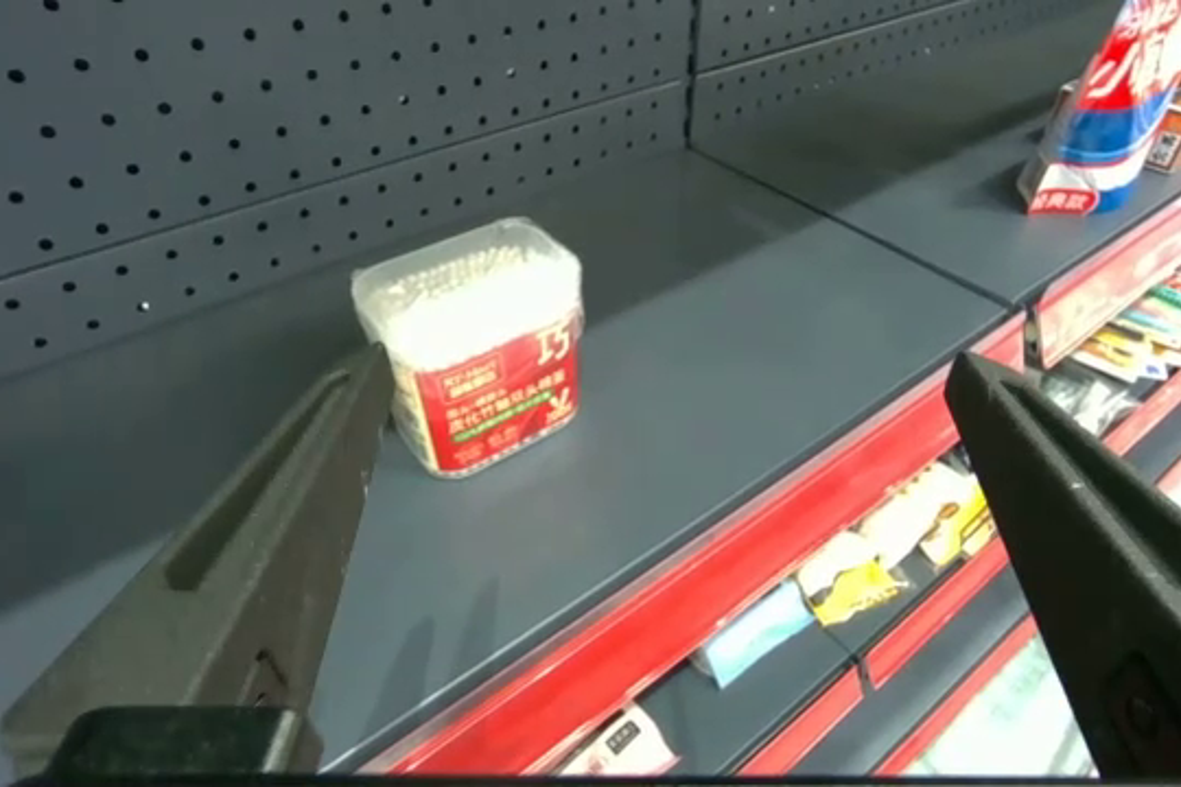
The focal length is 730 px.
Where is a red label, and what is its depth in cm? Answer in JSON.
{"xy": [501, 396], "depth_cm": 32.2}
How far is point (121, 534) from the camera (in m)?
0.33
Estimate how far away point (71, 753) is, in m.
0.07
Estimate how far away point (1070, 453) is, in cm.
10.5
